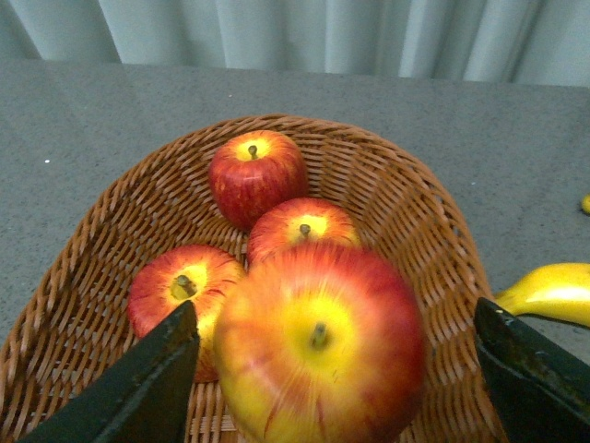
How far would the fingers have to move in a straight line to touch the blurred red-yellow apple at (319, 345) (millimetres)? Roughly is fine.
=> 11mm.
